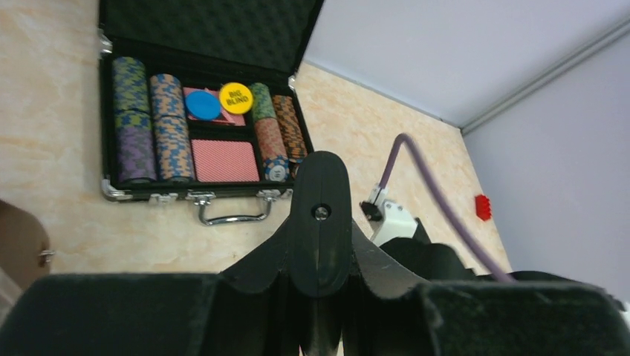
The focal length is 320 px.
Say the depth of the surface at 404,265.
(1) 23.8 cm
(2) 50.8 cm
1

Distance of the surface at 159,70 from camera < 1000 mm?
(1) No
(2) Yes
2

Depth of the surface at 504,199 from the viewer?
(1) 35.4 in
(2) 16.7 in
1

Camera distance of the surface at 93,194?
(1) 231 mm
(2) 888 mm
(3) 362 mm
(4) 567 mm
3

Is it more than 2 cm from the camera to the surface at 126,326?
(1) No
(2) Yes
2

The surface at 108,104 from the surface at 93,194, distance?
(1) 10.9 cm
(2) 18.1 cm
1

